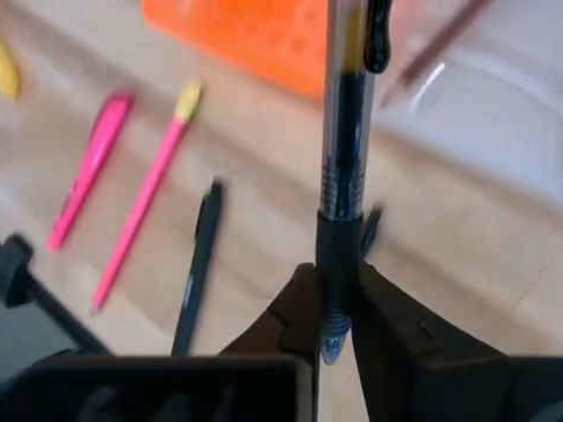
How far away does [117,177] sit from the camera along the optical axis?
10.65 inches

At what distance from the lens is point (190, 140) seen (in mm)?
246

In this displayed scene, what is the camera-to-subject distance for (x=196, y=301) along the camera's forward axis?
0.247 m

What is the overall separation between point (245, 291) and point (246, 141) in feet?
0.302

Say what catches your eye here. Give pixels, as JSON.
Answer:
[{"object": "clear-barrelled pen", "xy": [343, 117]}]

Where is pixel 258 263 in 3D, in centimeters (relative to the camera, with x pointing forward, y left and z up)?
(23.1, 1.4, -3.2)

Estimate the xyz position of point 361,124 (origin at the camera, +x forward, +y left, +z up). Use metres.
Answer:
(0.076, -0.016, 0.017)

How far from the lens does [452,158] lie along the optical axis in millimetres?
186

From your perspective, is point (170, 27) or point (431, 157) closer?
point (431, 157)

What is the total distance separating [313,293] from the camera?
0.082 meters

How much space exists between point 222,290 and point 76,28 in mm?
217

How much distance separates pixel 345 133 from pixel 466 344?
4.4 centimetres

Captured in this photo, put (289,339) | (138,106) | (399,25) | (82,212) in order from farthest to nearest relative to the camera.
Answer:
(82,212)
(138,106)
(399,25)
(289,339)

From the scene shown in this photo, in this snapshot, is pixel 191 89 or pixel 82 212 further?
pixel 82 212

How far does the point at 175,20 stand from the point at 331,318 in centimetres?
21.4

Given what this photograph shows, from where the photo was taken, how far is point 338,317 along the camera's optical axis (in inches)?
3.72

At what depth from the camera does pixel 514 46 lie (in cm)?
17.3

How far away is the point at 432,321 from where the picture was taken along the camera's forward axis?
0.068m
